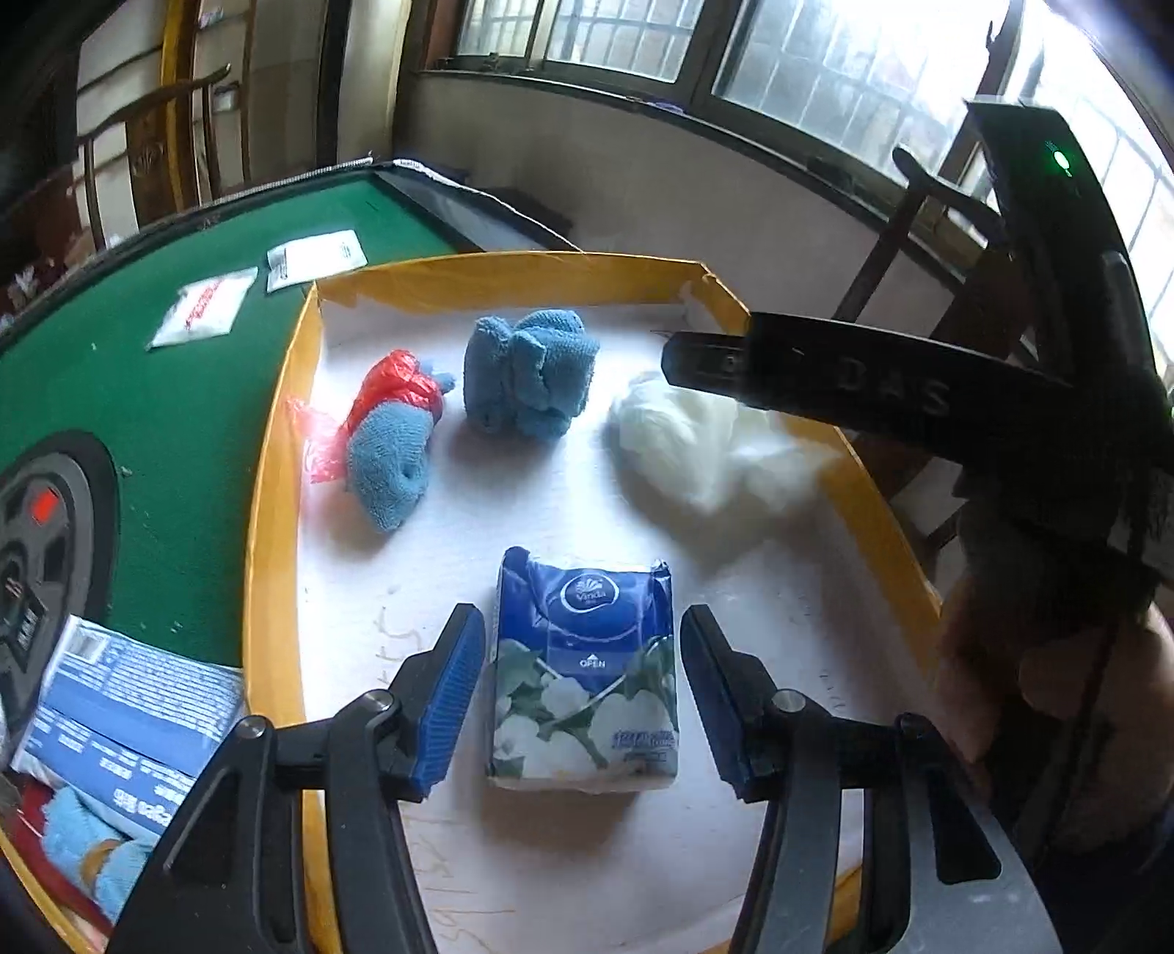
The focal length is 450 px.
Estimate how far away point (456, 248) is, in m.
0.291
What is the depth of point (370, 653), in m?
0.125
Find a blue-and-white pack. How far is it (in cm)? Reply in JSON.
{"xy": [585, 654], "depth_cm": 11.6}
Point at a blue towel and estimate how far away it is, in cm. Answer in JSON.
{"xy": [527, 376], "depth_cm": 15.2}
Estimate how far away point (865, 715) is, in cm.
13.7
